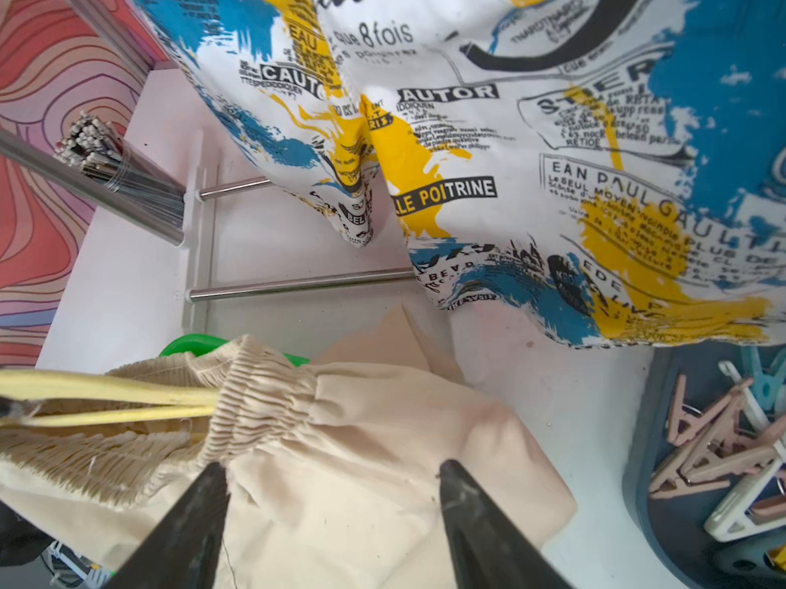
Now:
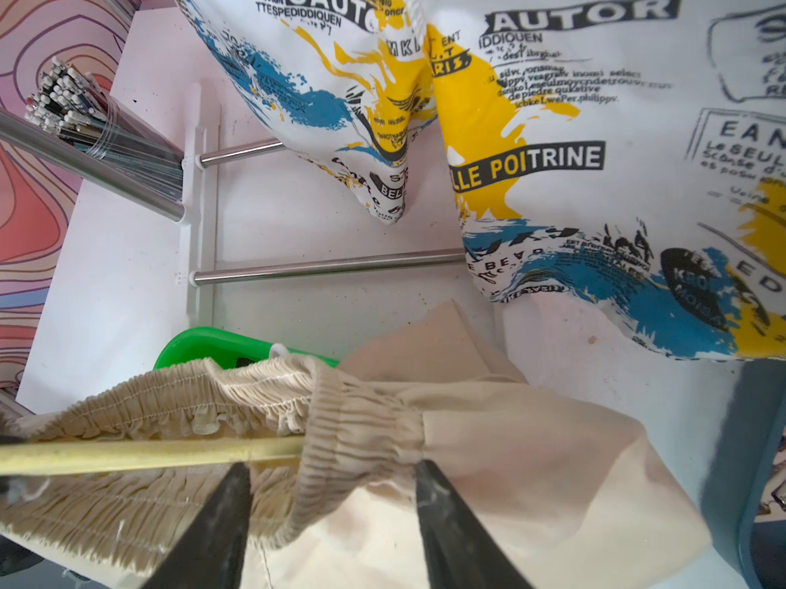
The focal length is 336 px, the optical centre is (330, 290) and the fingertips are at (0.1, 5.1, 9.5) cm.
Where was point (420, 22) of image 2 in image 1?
[355, 93]
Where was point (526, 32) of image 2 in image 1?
[423, 102]
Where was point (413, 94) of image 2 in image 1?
[360, 142]
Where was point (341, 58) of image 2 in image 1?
[304, 116]
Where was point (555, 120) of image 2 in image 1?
[458, 161]
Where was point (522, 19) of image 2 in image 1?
[418, 94]
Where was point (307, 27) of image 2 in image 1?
[278, 94]
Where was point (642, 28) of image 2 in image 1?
[485, 103]
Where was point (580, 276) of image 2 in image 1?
[505, 284]
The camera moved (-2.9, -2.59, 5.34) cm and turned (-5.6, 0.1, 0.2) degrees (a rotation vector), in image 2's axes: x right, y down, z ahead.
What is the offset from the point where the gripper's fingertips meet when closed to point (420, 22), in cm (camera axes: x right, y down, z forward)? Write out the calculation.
In image 1: (355, 93)
Lens distortion: small
Corrected for the turn = (355, 93) rotated by (5.6, -0.1, -0.2) degrees = (355, 46)
Shift in x = 355 − 420 = -65 px
Pixels from centre = 355 − 330 = 25 px
Depth = (focal length × move right − pixels from centre × move ahead) ÷ shift = (336 × (-2.9) − 25 × 5.34) ÷ (-65) = (-974.4 − 133.5) ÷ (-65) = -1107.9 ÷ (-65) = 17.0 cm
Right of the camera ≈ 4.6 cm
Down from the camera ≈ -12.6 cm
From the fingertips = (right, down, depth) − fingertips = (4.6, -12.6, 17.0) − (0.1, 5.1, 9.5) = (4.5, -17.7, 7.5) cm
Between the fingers? no
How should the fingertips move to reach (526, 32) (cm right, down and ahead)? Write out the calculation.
In image 1: (423, 102)
Lens distortion: small
Corrected for the turn = (423, 102) rotated by (5.6, -0.1, -0.2) degrees = (427, 56)
Shift in x = 427 − 526 = -99 px
Pixels from centre = 427 − 330 = 97 px
Depth = (focal length × move right − pixels from centre × move ahead) ÷ shift = (336 × (-2.9) − 97 × 5.34) ÷ (-99) = (-974.4 − 517.98) ÷ (-99) = -1492.38 ÷ (-99) = 15.1 cm
Right of the camera ≈ 8.9 cm
Down from the camera ≈ -10.9 cm
From the fingertips = (right, down, depth) − fingertips = (8.9, -10.9, 15.1) − (0.1, 5.1, 9.5) = (8.8, -16.0, 5.6) cm
Between the fingers? no
